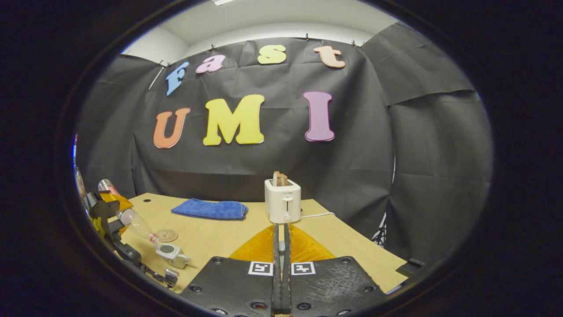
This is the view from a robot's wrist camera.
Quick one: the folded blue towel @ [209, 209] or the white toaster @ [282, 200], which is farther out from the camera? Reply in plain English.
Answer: Between the white toaster @ [282, 200] and the folded blue towel @ [209, 209], the one lying at greater depth is the folded blue towel.
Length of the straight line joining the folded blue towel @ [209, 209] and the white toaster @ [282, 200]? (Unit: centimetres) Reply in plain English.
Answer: distance from the folded blue towel @ [209, 209] to the white toaster @ [282, 200] is roughly 36.9cm
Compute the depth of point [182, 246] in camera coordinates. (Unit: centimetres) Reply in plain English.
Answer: Relative to the camera, point [182, 246] sits at a depth of 30.7cm.
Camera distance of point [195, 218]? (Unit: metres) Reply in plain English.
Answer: The range from the camera to point [195, 218] is 0.530m.
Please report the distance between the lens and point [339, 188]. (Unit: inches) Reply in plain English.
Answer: The distance between the lens and point [339, 188] is 29.2in.
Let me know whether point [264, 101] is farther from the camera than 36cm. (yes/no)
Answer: Yes
